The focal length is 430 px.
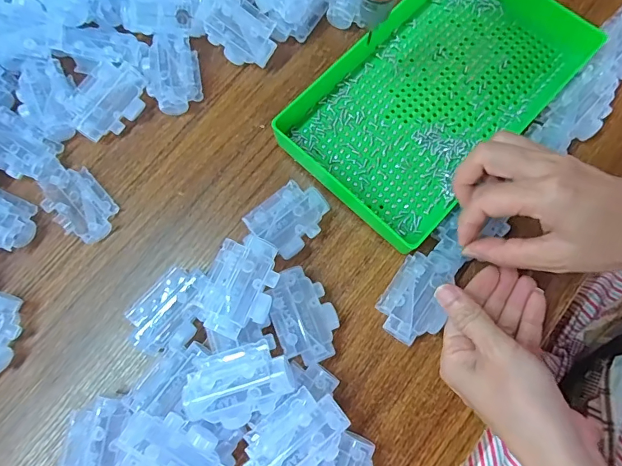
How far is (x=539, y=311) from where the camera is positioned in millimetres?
300

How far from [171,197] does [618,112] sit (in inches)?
15.43

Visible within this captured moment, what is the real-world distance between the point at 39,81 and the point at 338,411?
1.163 ft

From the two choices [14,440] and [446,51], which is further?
[446,51]

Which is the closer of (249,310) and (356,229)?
(249,310)

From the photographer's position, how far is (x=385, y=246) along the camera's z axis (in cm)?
34.6

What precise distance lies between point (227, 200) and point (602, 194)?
10.34 inches

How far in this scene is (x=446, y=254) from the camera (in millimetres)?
319

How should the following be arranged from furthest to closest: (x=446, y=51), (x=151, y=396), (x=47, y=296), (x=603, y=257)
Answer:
(x=446, y=51) > (x=47, y=296) > (x=151, y=396) > (x=603, y=257)

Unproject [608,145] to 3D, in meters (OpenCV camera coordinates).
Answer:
(0.254, -0.075, 0.364)

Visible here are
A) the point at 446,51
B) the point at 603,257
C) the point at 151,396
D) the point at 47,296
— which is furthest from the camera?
the point at 446,51

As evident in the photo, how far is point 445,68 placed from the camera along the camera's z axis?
370mm

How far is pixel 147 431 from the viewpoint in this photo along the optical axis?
26.3 cm

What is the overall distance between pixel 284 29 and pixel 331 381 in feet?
0.974

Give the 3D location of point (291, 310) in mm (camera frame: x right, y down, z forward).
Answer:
(-15, 57, 311)

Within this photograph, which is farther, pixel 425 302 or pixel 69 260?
pixel 69 260

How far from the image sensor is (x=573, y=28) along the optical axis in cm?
35.4

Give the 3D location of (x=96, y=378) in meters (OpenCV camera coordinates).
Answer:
(-0.163, 0.110, 0.323)

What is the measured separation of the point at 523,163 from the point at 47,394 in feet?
1.224

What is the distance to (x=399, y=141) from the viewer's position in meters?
0.353

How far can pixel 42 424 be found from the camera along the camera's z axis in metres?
0.312

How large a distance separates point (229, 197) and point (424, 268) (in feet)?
0.548

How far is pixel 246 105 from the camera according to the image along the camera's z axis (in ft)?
1.248
